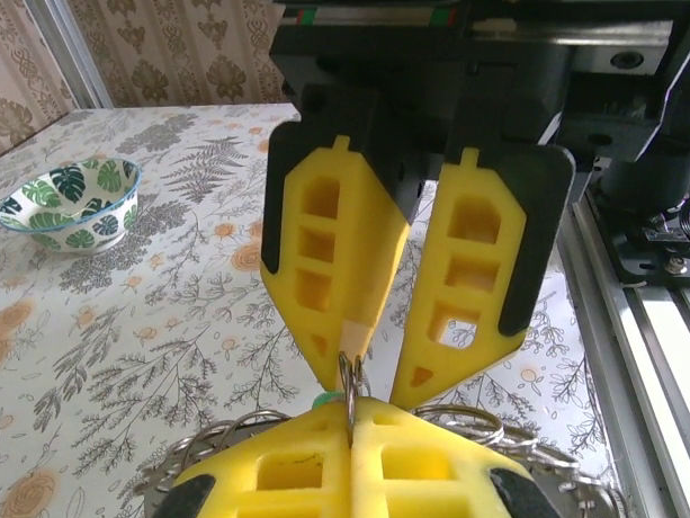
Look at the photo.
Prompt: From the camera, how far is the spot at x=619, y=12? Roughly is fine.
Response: 87 mm

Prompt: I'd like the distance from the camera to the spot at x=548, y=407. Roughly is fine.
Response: 254 mm

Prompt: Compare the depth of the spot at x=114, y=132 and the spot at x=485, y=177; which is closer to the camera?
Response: the spot at x=485, y=177

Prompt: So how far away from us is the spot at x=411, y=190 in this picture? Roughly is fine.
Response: 143 mm

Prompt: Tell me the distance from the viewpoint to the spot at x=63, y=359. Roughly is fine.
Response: 316 mm

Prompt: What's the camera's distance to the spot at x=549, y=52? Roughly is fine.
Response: 87 mm

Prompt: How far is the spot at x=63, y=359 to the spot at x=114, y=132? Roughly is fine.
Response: 433 mm

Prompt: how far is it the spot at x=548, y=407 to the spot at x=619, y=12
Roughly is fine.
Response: 224 mm

